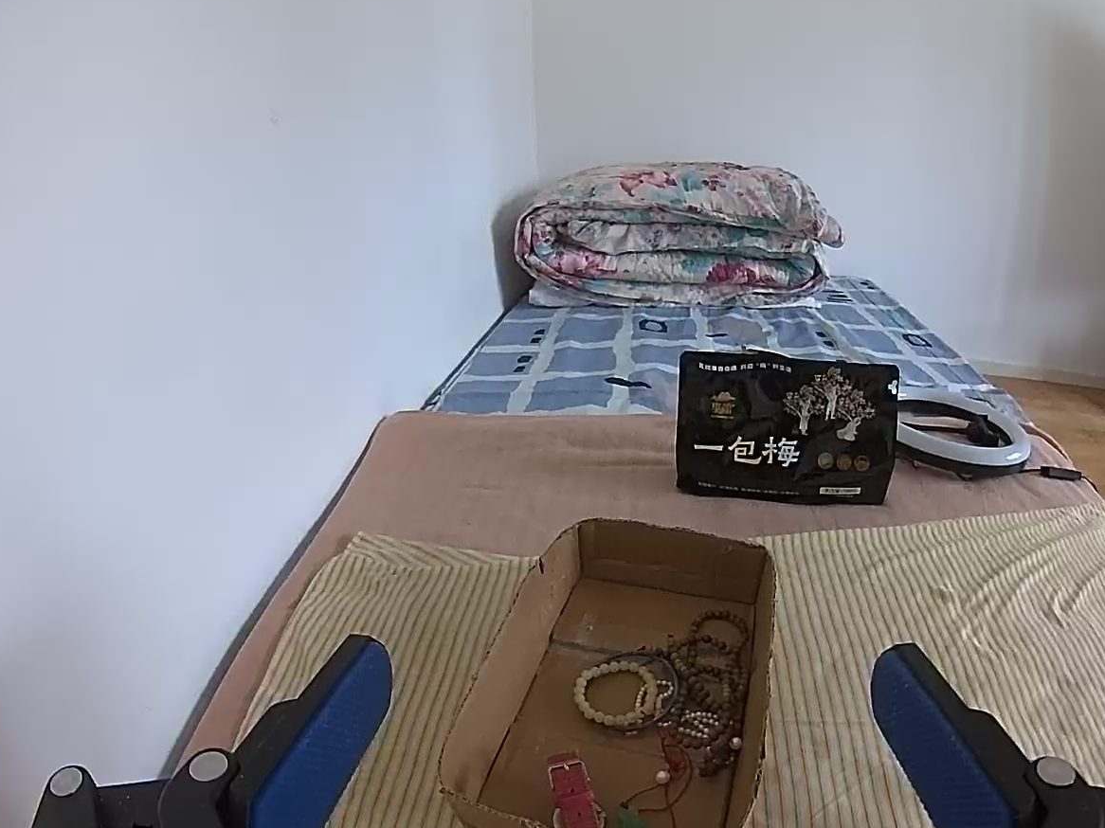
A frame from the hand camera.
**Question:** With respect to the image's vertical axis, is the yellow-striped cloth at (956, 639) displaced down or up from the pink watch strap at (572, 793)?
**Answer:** up

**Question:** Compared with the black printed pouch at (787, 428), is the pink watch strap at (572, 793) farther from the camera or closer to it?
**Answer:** closer

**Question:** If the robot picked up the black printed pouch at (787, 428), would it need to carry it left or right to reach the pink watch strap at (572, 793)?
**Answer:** left

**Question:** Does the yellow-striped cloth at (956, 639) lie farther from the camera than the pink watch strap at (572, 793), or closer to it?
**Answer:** farther

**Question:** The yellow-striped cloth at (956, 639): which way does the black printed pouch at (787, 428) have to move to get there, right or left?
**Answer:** right

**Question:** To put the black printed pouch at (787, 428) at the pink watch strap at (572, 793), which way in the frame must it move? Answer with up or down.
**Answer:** down

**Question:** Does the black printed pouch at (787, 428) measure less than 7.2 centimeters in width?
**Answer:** No.

